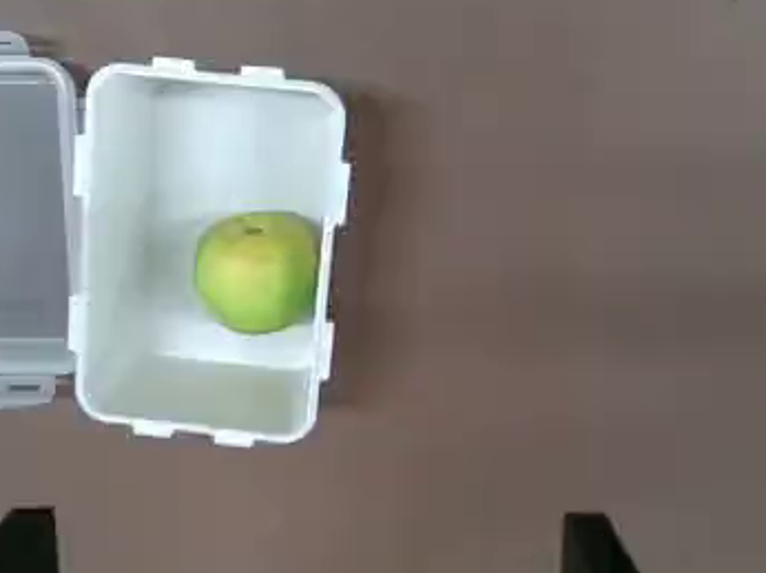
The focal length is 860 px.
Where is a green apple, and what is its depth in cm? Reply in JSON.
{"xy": [257, 271], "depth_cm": 50.2}
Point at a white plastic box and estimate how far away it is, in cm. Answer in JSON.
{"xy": [213, 394], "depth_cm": 57.8}
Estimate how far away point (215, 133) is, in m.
0.59
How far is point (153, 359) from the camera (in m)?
0.61
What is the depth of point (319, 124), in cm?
58.7
